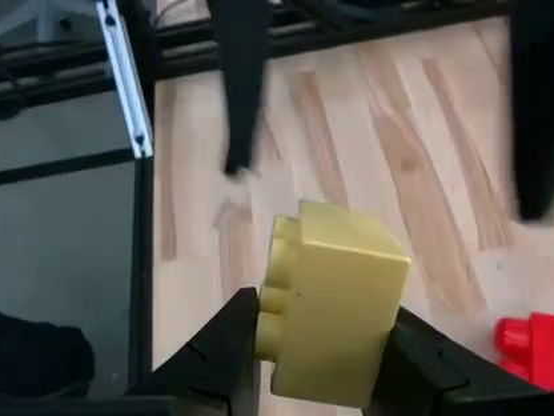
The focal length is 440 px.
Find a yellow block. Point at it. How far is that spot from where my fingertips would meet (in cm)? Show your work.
Where the fingertips would meet: at (314, 311), depth ≈ 10.9 cm
Yellow block: at (340, 260), depth ≈ 7.8 cm
Ahead = object depth − fingertip depth = 7.8 − 10.9 = -3.1 cm
Right of the fingertips ≈ 0.2 cm
Down from the fingertips ≈ -1.4 cm
Distance = √(ahead² + right² + down²) = √((-3.1)² + 0.2² + (-1.4)²) = 3.4 cm
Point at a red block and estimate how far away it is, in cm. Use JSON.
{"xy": [526, 338], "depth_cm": 30.2}
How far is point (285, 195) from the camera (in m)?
0.416
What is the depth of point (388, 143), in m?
0.428
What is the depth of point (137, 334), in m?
0.369
